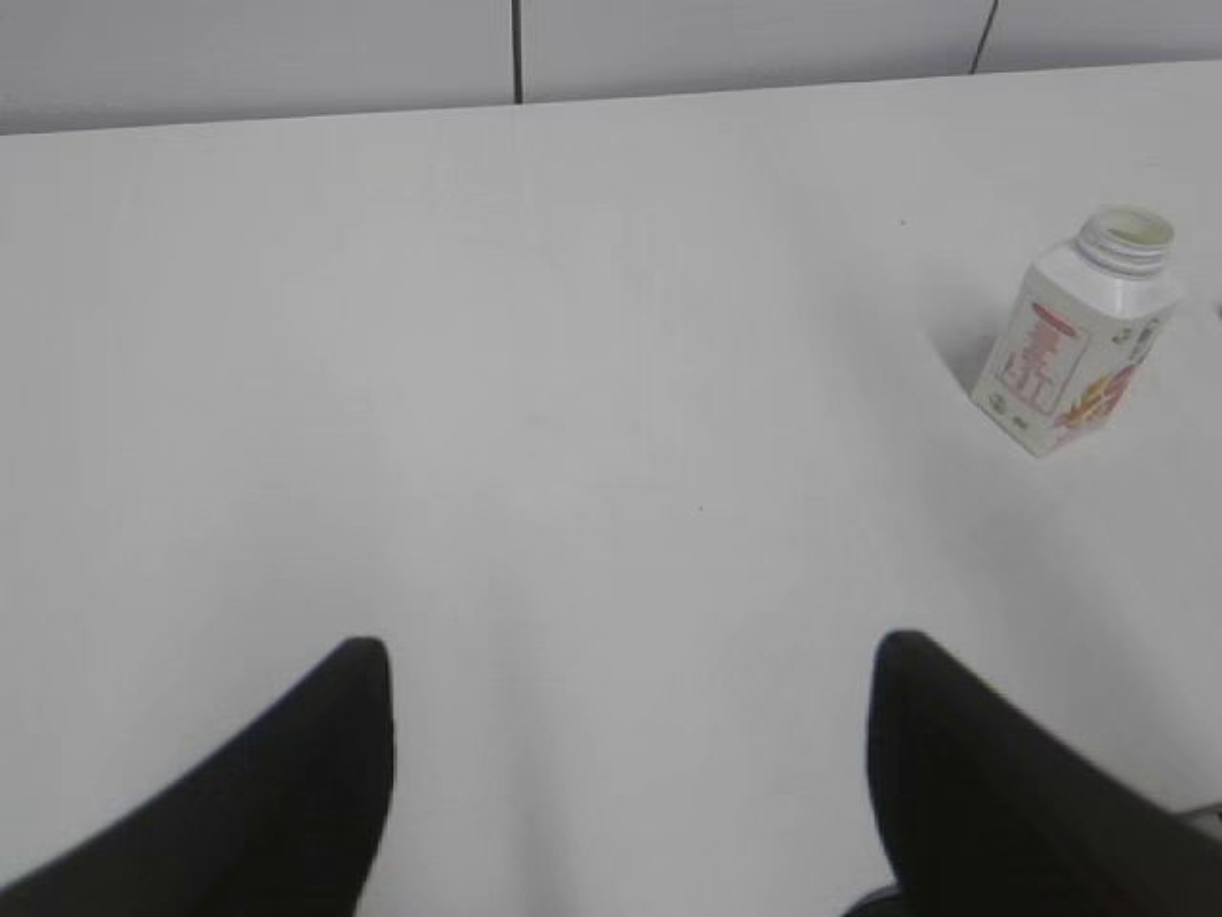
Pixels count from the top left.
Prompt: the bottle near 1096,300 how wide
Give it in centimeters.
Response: That'd be about 5.8 cm.

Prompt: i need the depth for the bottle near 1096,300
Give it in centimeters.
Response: Roughly 38.4 cm from the viewpoint.

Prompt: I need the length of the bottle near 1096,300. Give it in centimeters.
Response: Roughly 11.6 cm at its longest.

